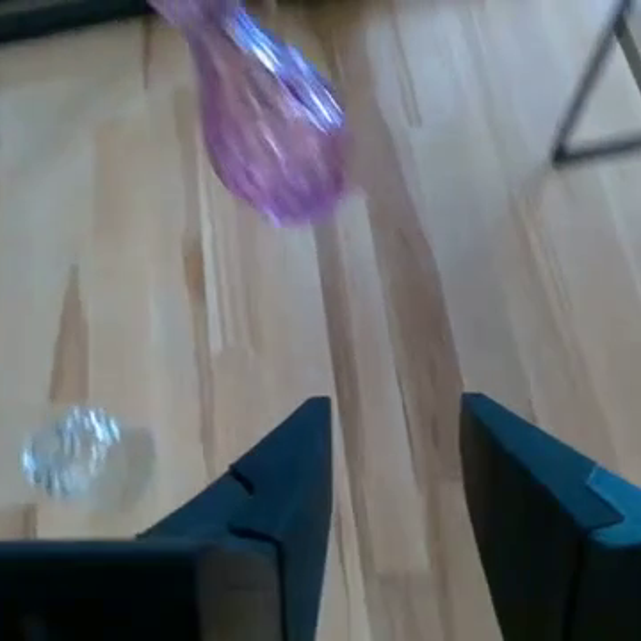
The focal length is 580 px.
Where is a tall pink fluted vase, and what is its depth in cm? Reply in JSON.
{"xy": [273, 125], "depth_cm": 21.7}
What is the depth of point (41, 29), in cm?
53.5
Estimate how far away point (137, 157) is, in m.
0.487
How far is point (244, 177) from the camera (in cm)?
23.1
